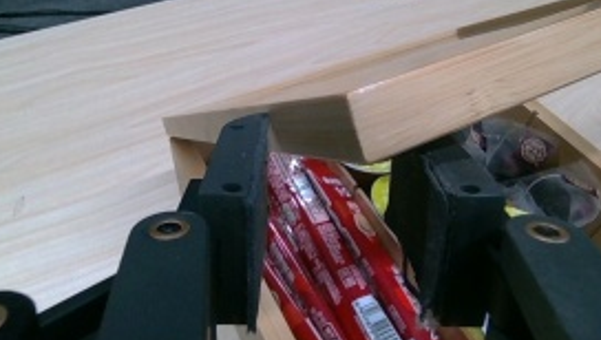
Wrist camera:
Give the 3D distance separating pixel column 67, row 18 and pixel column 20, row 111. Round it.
~140 centimeters
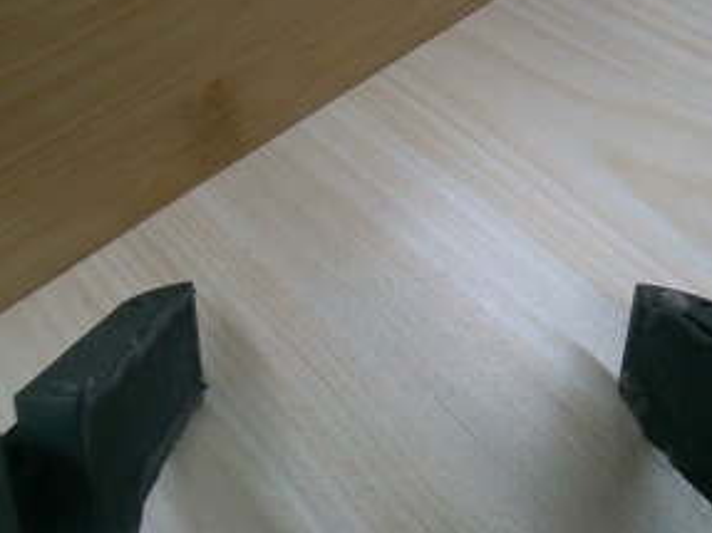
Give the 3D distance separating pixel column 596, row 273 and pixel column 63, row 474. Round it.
~10 centimeters
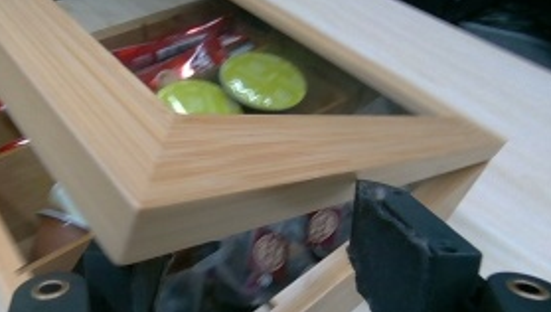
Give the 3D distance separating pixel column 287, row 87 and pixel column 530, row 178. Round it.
~21 centimeters
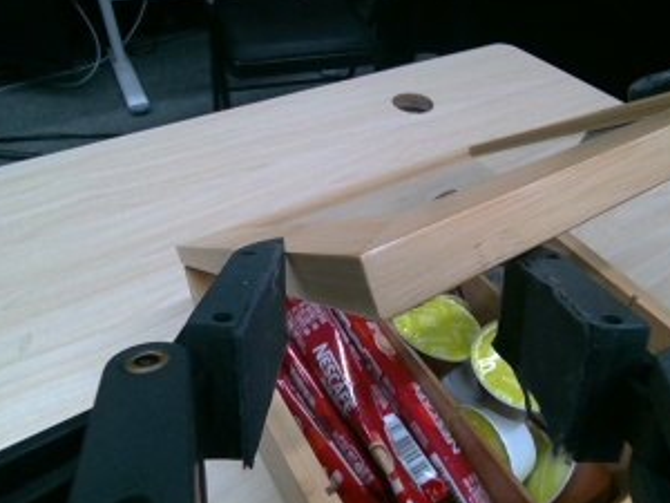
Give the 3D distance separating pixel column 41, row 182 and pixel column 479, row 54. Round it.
~58 centimeters
